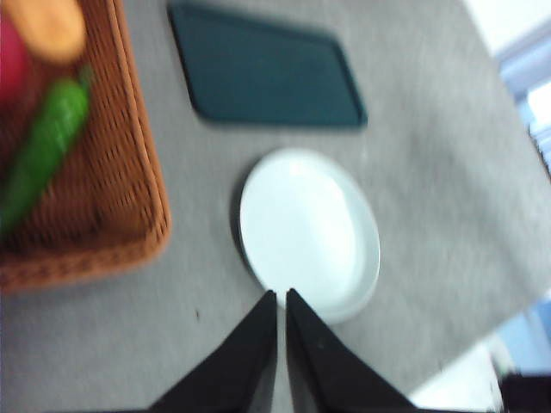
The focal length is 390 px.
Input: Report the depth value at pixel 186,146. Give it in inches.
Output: 15.1 inches
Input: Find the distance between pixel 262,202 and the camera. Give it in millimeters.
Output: 407 millimeters
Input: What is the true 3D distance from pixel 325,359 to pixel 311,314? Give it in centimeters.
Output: 2.2 centimeters
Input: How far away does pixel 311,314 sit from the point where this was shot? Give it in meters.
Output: 0.103 meters
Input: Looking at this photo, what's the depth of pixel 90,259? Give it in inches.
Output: 9.6 inches
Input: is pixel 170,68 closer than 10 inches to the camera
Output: no
